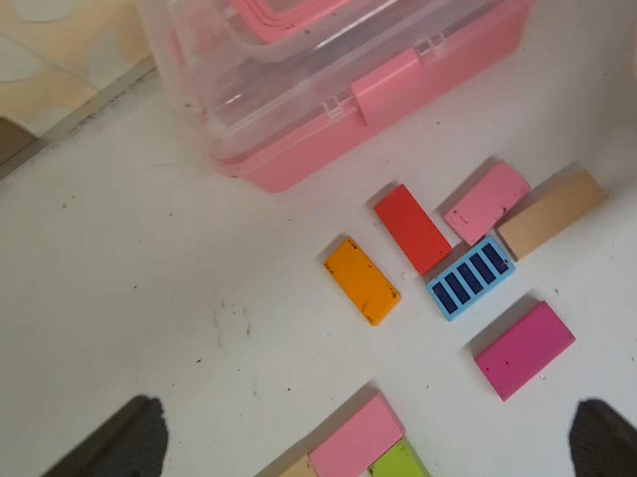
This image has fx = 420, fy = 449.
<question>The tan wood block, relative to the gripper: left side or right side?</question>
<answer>right</answer>
